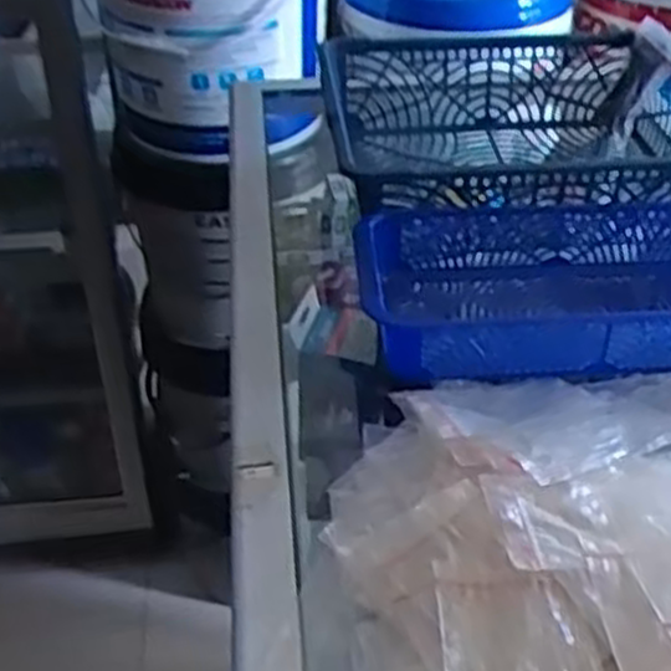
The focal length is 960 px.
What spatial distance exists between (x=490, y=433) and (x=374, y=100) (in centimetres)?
41.6

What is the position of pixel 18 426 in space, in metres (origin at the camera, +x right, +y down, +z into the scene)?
(-0.558, 0.160, 1.740)

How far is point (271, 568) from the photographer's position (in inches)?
17.79

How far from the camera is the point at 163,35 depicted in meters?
1.122

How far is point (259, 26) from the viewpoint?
111.0cm

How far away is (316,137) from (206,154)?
13.8cm

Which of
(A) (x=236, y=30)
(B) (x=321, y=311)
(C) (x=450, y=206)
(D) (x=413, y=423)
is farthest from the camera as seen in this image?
(A) (x=236, y=30)

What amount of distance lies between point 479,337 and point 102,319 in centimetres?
124.6

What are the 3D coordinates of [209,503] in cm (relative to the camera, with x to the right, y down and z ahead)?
(-21.5, 28.7, 168.0)

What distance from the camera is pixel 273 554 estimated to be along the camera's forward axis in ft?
1.498

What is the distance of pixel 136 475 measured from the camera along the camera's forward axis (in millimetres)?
1781

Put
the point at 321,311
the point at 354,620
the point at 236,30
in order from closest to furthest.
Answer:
the point at 354,620 < the point at 321,311 < the point at 236,30

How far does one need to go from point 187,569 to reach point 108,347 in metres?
0.444

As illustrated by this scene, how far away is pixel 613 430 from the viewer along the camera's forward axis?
482 mm

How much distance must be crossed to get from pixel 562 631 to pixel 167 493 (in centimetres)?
139.4

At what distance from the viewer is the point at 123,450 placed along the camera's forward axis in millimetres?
1752

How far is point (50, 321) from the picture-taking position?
5.391 feet

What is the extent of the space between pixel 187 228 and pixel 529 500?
907 millimetres

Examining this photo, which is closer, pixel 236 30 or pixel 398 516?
pixel 398 516

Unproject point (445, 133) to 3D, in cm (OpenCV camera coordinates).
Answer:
(9.3, -17.0, 80.2)

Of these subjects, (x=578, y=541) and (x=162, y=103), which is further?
(x=162, y=103)

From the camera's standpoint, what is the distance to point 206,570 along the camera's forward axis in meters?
1.824

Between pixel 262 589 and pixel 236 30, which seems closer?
pixel 262 589
